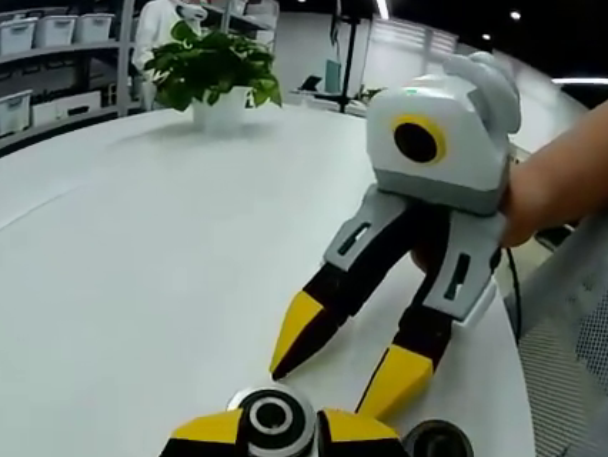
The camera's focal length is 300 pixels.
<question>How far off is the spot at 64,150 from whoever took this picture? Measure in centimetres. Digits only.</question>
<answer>55.2</answer>
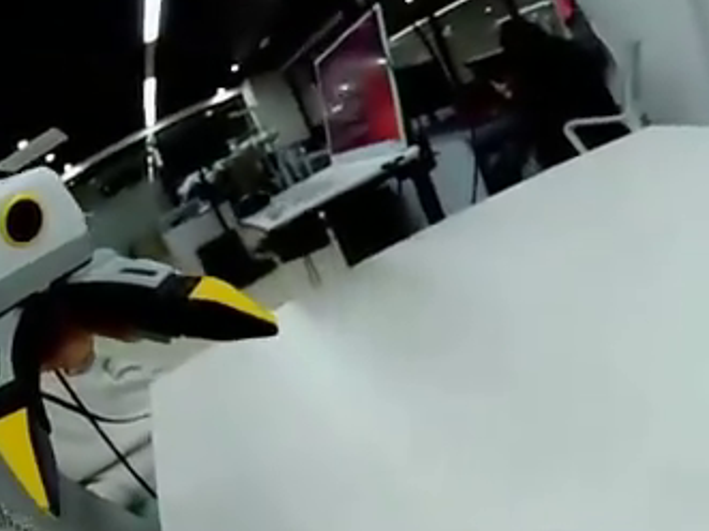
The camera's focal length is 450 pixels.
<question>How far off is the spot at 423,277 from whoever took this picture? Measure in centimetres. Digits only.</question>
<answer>51.7</answer>
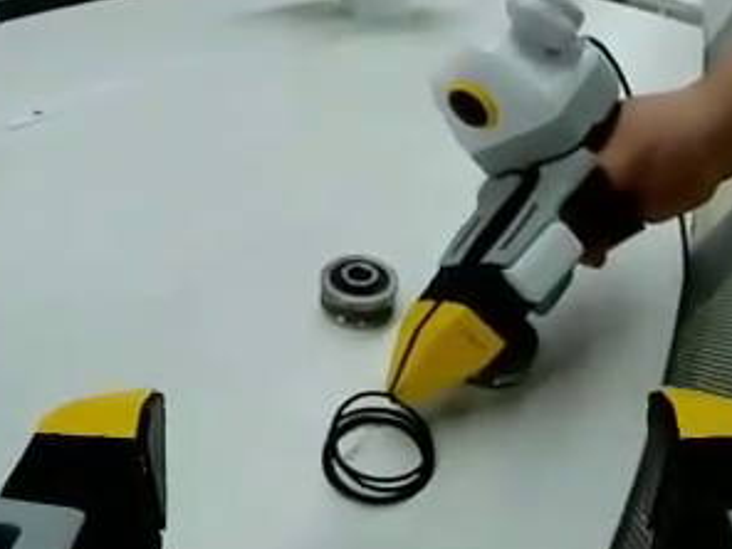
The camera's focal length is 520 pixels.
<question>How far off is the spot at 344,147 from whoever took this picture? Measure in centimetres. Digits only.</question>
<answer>44.7</answer>
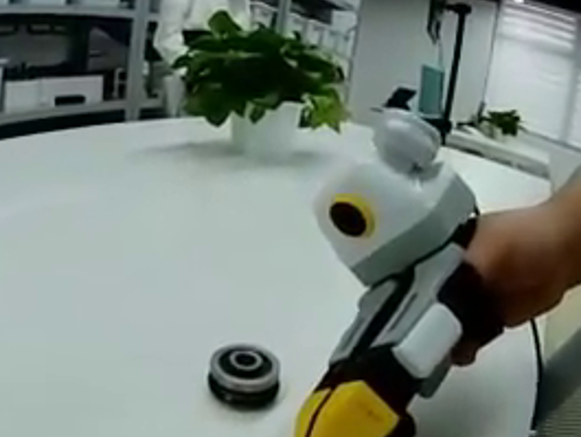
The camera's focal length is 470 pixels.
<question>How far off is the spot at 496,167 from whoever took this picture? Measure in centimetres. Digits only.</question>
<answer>159.5</answer>
